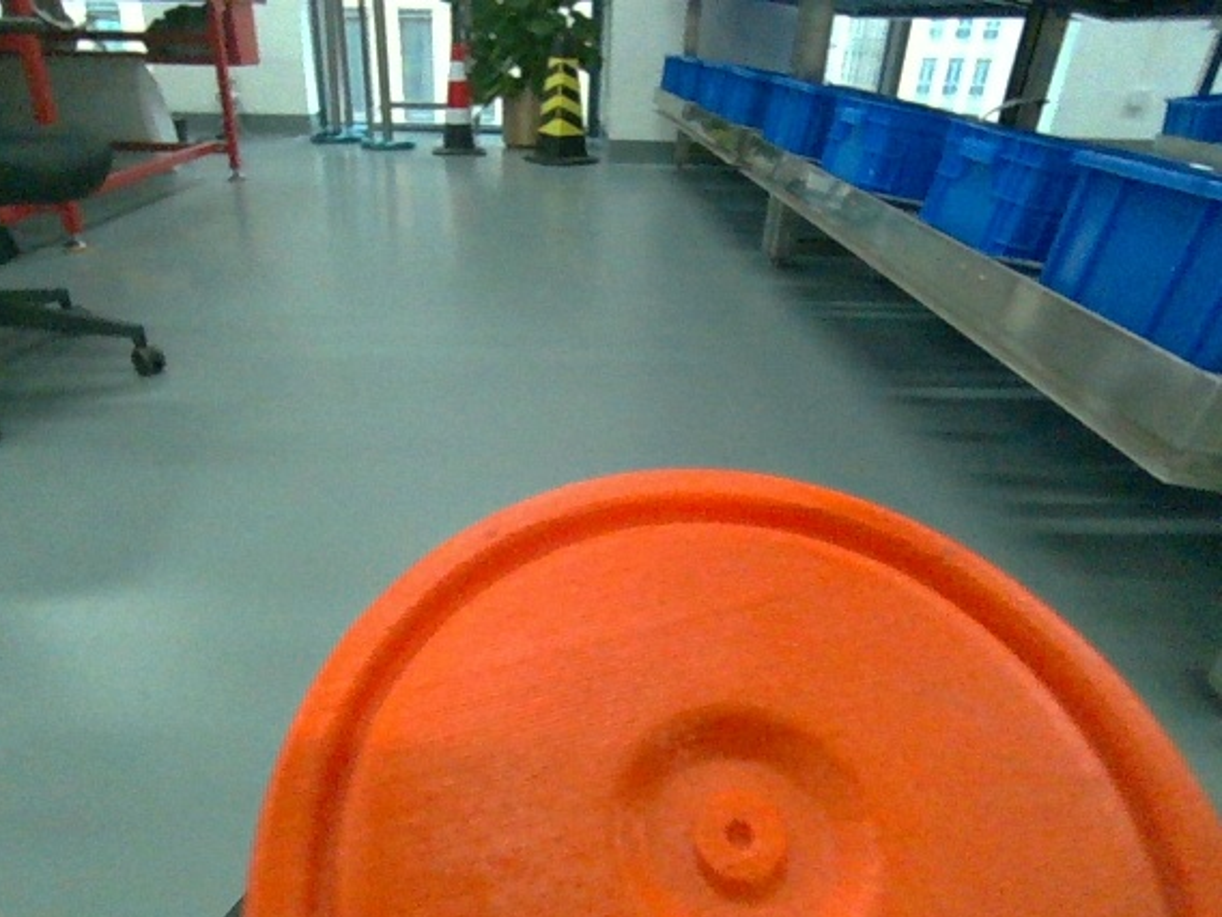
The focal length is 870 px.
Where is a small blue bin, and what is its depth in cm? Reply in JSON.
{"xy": [1139, 246], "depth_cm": 92.4}
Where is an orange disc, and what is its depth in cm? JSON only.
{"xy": [698, 752], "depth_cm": 8.2}
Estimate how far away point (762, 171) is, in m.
2.223
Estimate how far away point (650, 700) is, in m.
0.084
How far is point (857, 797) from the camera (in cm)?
8.1
